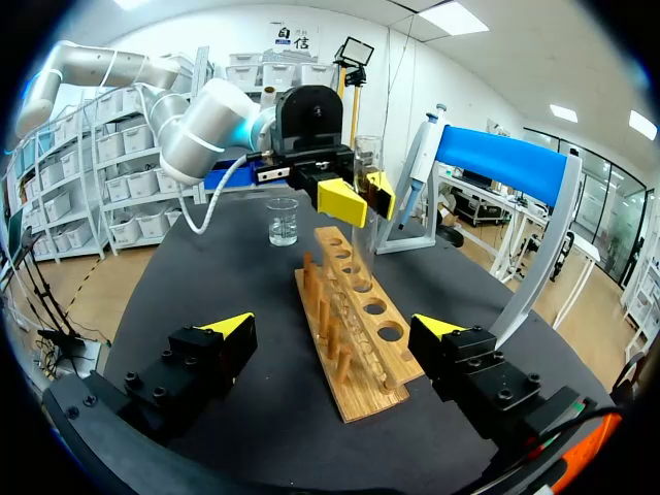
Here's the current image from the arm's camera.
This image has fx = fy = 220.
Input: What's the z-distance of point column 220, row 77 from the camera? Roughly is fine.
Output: 147 centimeters.
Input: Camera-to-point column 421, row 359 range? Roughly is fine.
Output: 9 centimeters.
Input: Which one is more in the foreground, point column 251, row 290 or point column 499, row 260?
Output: Point column 251, row 290.
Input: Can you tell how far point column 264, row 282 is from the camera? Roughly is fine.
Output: 33 centimeters.
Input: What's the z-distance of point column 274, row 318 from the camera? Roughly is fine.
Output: 27 centimeters.
